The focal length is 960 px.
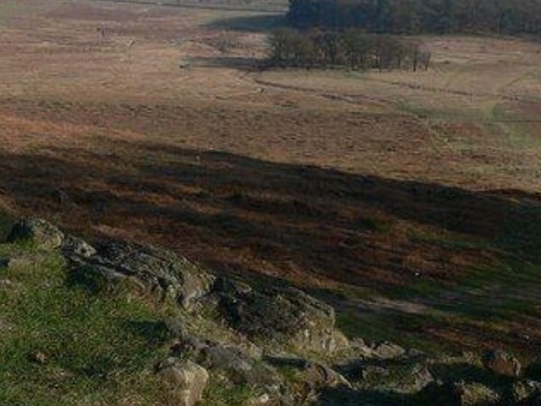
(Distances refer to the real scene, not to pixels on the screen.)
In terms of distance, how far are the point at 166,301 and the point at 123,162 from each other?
32.5 meters

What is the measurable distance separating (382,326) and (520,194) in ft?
86.6

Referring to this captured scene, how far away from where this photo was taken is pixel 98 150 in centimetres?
5091

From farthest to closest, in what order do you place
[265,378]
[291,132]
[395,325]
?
[291,132]
[395,325]
[265,378]

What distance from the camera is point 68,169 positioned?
43702 millimetres

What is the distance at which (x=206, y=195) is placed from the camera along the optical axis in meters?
39.5

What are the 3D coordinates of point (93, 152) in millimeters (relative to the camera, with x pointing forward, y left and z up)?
(49867, 9251, 2670)

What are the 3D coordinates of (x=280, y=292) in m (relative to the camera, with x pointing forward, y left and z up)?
(19.35, -0.18, -1.78)

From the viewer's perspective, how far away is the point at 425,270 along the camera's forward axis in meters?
30.7

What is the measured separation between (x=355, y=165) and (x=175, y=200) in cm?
2261

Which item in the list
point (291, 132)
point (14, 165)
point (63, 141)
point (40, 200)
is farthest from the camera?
point (291, 132)

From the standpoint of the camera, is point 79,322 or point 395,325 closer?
point 79,322

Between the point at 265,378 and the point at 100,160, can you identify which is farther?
the point at 100,160

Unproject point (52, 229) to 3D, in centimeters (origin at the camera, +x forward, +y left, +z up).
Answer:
(1918, 441, -52)

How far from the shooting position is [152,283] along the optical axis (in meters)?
16.0

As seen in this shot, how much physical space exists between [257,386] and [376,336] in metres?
11.1

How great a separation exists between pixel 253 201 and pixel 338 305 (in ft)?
44.2

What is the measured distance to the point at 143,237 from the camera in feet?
100

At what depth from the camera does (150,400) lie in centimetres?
1152

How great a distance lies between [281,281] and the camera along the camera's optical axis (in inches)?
1086

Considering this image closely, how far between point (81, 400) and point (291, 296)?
814 cm

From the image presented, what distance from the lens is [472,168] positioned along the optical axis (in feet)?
203

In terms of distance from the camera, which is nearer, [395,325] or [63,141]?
[395,325]
